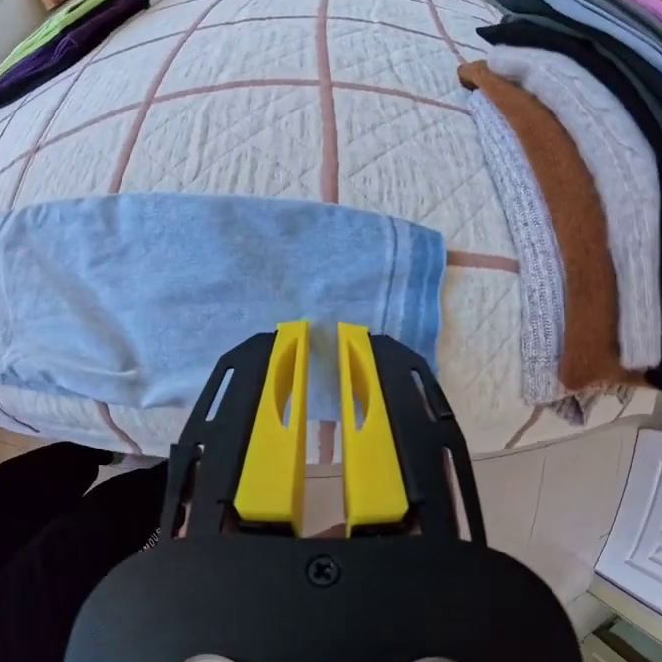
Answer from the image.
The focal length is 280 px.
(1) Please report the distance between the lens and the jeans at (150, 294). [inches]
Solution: About 7.3 inches.
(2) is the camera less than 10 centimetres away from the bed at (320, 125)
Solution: no
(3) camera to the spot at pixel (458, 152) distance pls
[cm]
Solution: It's about 23.3 centimetres away.
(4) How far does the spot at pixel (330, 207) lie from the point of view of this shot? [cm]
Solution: The camera is 18.6 centimetres from the spot at pixel (330, 207).
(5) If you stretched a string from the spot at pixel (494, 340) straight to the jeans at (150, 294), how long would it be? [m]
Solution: My estimate is 0.271 metres.
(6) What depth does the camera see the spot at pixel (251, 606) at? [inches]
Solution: Its depth is about 1.3 inches.
